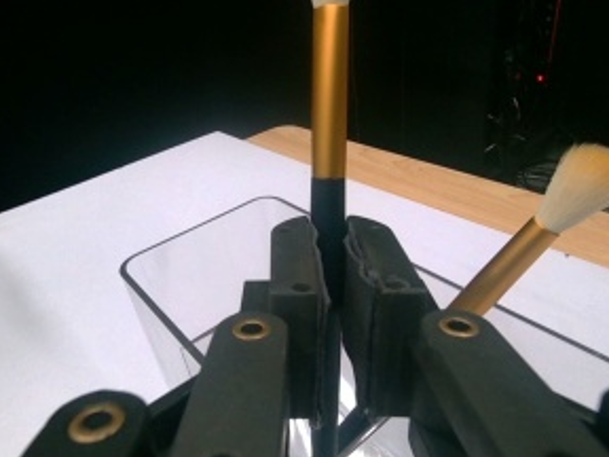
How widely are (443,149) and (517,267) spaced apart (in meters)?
1.62

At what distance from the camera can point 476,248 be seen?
305mm

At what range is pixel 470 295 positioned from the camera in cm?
9.1

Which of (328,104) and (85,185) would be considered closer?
(328,104)

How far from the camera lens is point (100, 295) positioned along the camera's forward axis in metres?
0.30

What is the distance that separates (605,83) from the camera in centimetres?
150.9

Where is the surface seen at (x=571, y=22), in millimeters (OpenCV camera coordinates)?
(941, -727, 1639)

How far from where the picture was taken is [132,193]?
0.43 meters

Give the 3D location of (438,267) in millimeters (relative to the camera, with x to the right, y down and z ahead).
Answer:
(84, 25, 291)

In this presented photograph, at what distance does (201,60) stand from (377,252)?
0.90m

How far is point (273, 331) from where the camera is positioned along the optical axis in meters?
0.07

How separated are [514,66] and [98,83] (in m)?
1.43

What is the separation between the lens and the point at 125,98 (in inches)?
31.41

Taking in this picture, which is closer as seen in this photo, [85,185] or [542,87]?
[85,185]

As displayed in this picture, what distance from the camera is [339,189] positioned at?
8.8 centimetres

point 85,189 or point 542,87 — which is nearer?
point 85,189

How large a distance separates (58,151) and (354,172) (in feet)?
1.75

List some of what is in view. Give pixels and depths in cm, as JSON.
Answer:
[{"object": "upright gold-banded brush", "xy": [328, 92], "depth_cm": 8.3}]
